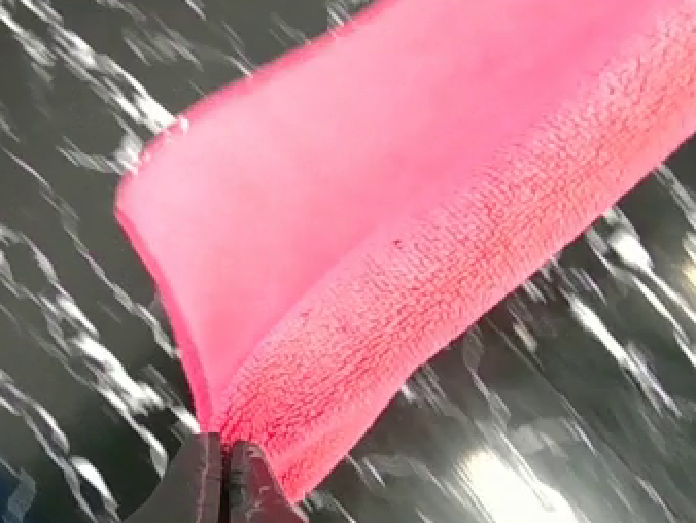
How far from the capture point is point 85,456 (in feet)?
1.54

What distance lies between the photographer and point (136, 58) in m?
0.55

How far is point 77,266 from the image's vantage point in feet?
1.66

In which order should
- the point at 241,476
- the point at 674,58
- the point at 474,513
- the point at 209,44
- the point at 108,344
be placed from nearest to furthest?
the point at 241,476 < the point at 674,58 < the point at 474,513 < the point at 108,344 < the point at 209,44

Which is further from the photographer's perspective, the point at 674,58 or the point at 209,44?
the point at 209,44

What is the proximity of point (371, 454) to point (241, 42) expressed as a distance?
284 millimetres

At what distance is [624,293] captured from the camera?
49.1 cm

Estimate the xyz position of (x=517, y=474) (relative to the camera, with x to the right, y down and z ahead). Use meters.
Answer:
(0.096, 0.122, 0.462)

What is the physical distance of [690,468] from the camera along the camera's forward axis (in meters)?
0.46

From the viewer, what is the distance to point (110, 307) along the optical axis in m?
0.50

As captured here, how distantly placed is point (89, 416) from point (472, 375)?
0.23 meters

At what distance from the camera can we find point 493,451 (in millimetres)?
466

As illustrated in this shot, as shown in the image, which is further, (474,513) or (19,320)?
(19,320)

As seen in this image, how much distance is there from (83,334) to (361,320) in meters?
0.39

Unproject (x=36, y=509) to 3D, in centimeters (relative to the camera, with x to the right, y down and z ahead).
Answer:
(-19.1, 15.2, 46.2)

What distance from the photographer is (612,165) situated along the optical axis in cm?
19.3

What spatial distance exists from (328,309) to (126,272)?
1.249 ft
